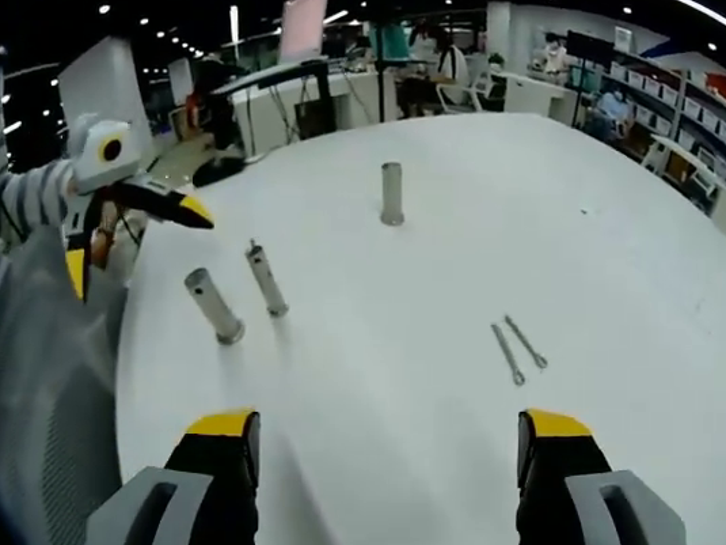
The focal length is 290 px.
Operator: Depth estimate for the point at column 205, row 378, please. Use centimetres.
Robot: 18.9
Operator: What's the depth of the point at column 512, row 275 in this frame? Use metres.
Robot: 0.238
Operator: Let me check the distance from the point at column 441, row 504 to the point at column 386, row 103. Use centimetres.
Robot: 221.3
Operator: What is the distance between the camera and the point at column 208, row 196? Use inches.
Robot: 16.7
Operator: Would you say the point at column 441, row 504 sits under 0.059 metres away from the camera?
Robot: no
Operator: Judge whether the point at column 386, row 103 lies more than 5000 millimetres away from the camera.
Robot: no
